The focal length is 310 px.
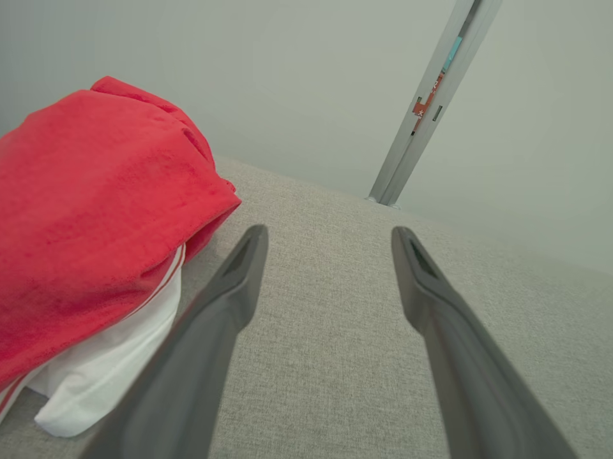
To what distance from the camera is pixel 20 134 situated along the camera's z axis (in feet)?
0.612

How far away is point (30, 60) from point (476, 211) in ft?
3.588

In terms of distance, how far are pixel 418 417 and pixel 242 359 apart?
126mm

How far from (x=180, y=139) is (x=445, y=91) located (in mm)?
614

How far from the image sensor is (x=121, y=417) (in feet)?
0.178

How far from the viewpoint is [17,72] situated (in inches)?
26.49

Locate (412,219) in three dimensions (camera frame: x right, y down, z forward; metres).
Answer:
(0.160, -0.015, 0.461)

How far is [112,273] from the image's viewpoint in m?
0.153

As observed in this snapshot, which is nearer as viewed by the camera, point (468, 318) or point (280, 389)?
point (468, 318)

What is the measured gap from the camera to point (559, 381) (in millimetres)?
267

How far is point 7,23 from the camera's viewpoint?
61.7 centimetres

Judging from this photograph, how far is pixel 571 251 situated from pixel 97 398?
1.070 metres

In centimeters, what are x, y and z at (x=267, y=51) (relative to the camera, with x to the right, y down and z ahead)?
(-7.8, -36.1, 61.4)

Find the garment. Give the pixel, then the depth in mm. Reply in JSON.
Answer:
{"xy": [52, 243], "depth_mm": 150}

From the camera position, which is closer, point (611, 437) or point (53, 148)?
point (53, 148)

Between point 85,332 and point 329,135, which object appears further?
point 329,135

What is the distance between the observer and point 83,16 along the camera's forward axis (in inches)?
23.74

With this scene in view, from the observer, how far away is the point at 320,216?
0.374m
